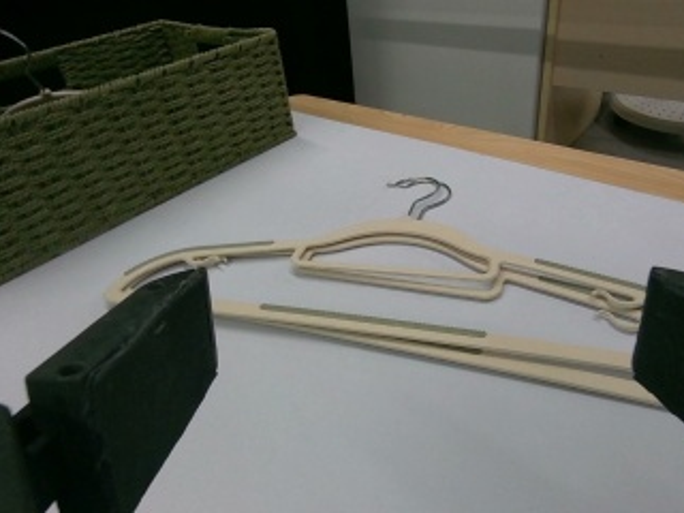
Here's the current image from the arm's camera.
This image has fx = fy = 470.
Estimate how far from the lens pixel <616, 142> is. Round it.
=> 167 centimetres
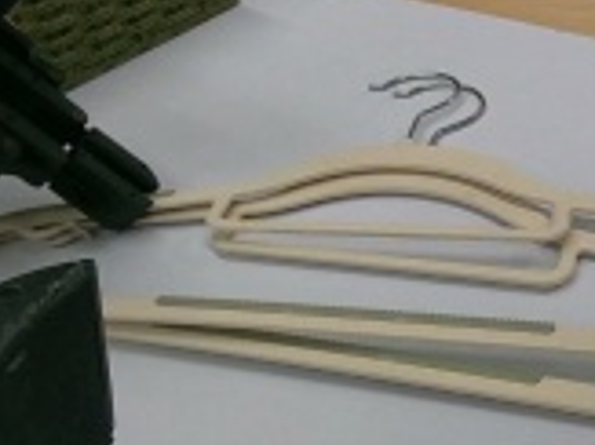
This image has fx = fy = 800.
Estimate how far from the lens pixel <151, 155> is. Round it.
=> 43 centimetres
